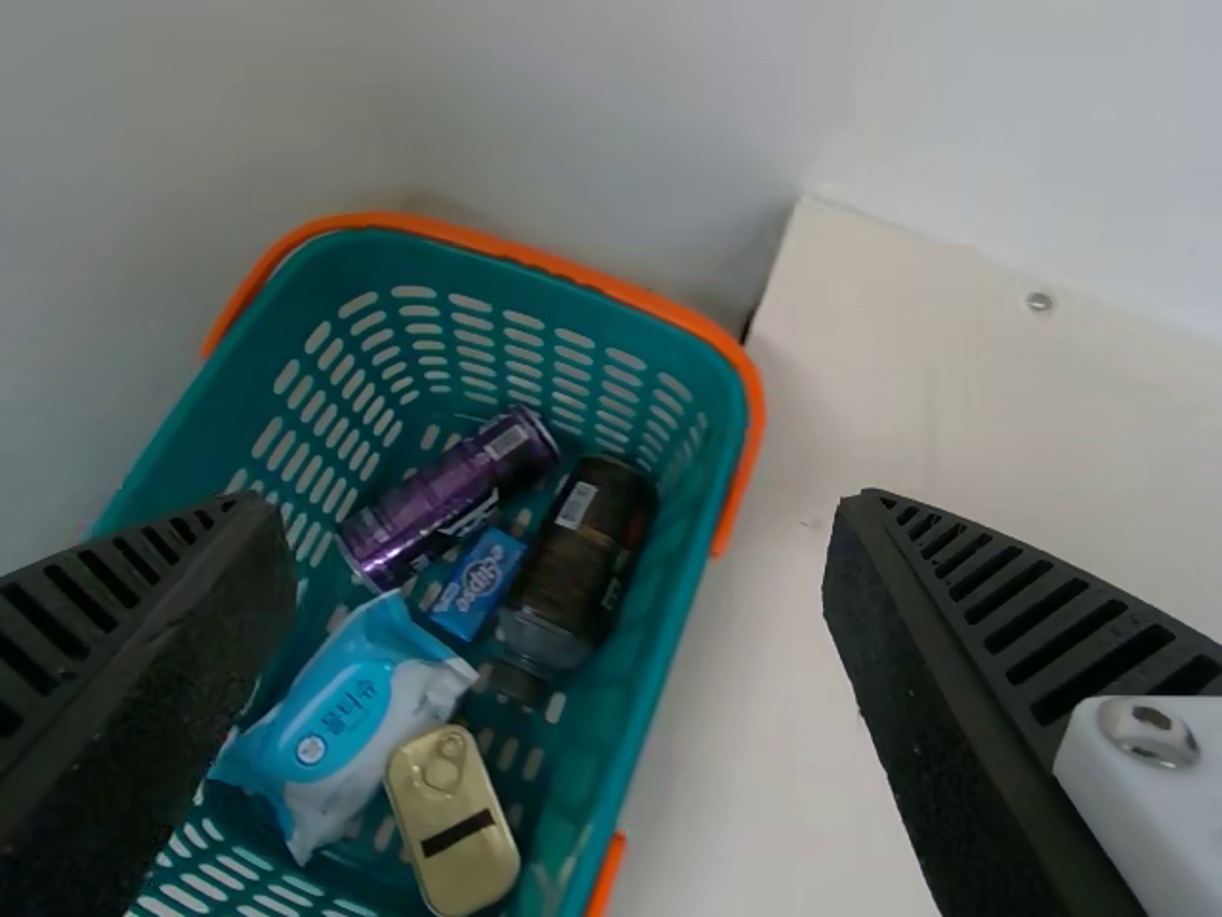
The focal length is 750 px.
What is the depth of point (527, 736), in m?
0.49
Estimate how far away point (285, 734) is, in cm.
44.1
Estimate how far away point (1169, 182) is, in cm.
39.6
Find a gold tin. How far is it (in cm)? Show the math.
Position in the image: (440, 788)
Edge pixels: (405, 840), (499, 803)
Apparent size = √((499 − 405)² + (840 − 803)²) = 101 px
Actual size ≈ 5.7 cm
Distance = focal length × actual size / apparent size = 750 × 5.7 / 101 = 42.3 cm
